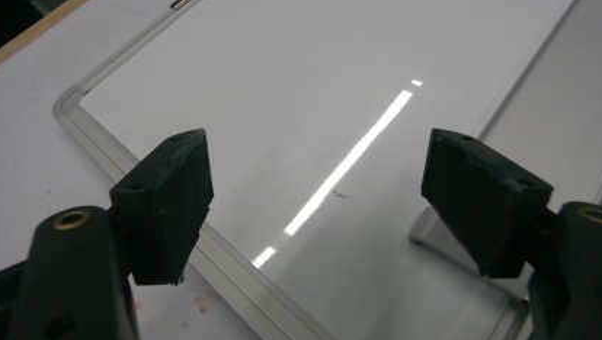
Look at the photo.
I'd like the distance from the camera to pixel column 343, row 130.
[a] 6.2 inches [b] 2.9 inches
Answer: [a] 6.2 inches
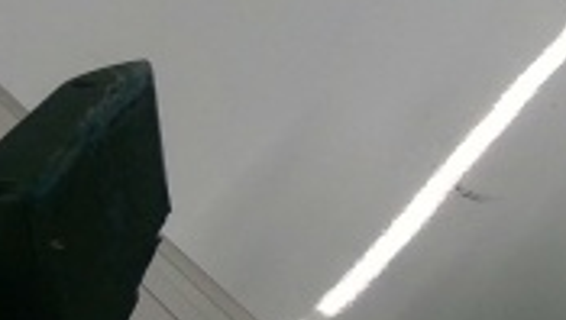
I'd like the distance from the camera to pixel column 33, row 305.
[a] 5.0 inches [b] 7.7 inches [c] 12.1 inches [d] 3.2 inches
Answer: [d] 3.2 inches
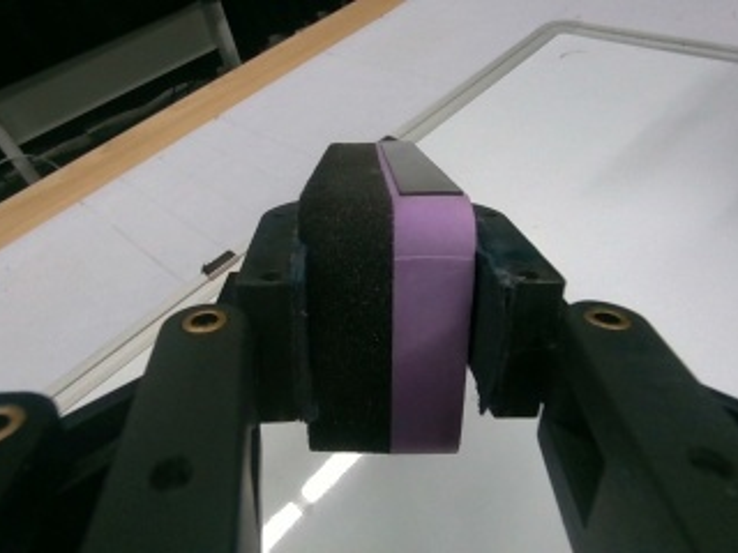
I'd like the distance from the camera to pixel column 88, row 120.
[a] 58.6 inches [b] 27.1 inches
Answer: [a] 58.6 inches
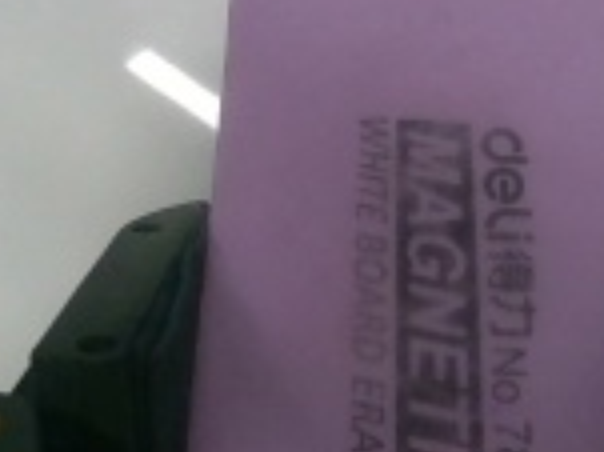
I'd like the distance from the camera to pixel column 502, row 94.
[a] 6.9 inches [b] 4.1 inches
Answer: [b] 4.1 inches
